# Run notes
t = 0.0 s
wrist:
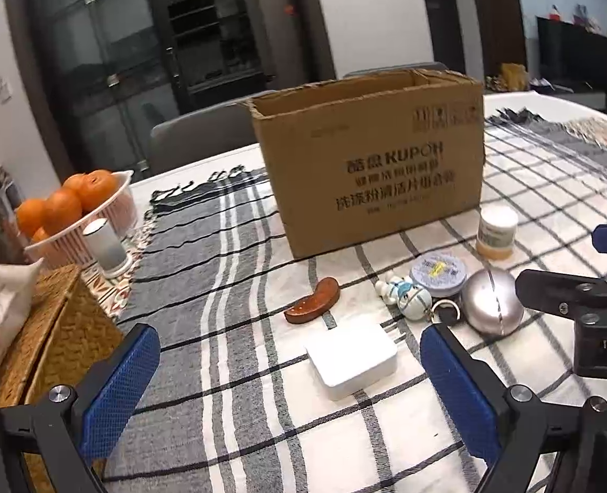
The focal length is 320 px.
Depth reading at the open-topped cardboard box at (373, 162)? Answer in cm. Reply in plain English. Close to 28.1cm.
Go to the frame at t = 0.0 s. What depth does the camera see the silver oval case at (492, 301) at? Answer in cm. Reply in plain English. About 20.3cm.
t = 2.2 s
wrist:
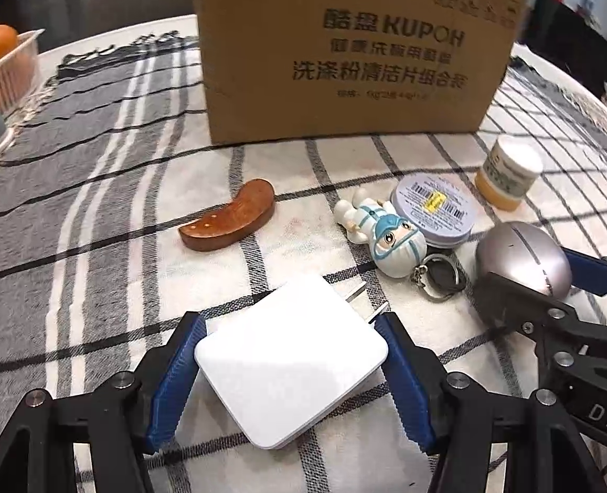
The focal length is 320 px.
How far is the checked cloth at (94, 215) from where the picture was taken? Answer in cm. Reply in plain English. Somewhere near 16.2cm.
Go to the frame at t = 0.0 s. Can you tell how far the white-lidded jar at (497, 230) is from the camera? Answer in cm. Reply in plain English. Approximately 25.4cm.
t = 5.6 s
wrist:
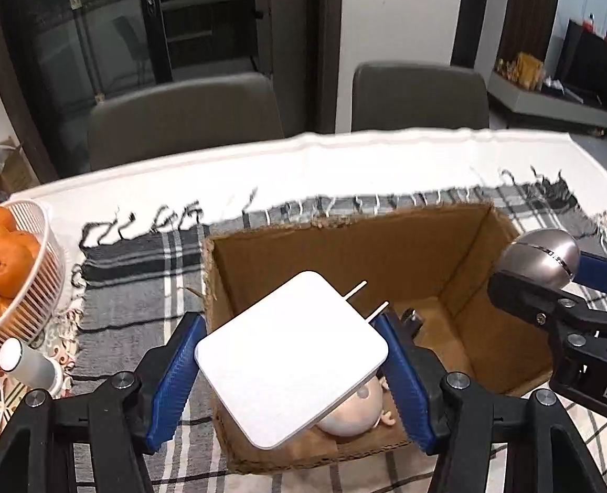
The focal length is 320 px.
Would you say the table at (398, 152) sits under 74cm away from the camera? yes
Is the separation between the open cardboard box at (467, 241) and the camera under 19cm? no
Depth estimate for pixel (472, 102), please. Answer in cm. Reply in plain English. It's 63.7cm away.
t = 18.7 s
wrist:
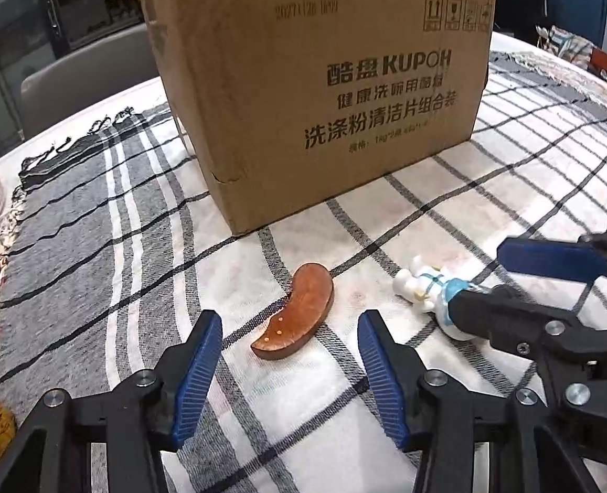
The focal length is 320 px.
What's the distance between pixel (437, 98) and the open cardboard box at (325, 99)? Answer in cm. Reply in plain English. The distance is about 9.7cm.
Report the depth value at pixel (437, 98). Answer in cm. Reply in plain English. Around 19.8cm.
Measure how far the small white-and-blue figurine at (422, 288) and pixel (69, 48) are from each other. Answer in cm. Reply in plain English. Straight line: 152.1cm.
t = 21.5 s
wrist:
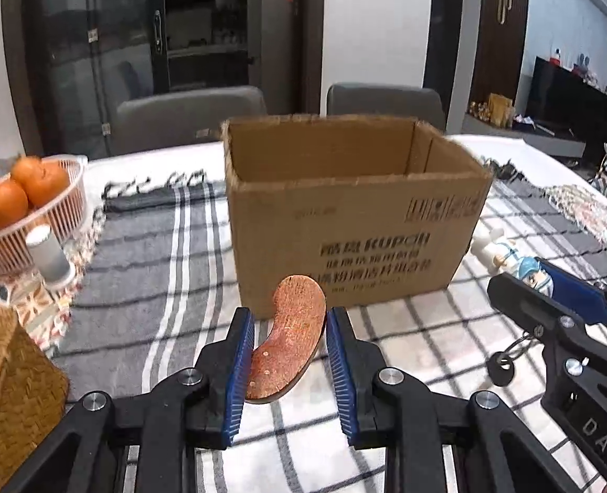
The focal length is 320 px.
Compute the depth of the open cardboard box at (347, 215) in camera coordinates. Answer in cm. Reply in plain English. Looks like 23.9cm.
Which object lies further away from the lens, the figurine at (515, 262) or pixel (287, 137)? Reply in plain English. My answer is pixel (287, 137).
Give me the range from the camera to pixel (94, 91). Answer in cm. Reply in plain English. About 121.1cm.
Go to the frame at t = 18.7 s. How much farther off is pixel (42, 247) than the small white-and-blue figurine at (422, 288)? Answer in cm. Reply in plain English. Looks like 5.9cm.
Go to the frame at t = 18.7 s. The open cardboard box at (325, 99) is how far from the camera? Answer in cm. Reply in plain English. I'd say 15.7cm.
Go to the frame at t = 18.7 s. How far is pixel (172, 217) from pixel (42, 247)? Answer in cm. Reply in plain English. ~12.8cm
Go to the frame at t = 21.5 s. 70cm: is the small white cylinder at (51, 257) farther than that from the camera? no
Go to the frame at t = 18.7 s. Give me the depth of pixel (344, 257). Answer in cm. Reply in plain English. 18.2cm.
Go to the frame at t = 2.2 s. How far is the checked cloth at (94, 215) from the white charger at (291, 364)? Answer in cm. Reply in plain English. About 14.7cm.
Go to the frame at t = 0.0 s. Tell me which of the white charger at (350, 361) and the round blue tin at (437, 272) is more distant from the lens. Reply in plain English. The round blue tin is the more distant one.
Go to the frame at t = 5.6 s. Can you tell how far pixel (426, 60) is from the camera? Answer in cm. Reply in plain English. Somewhere near 127.5cm.
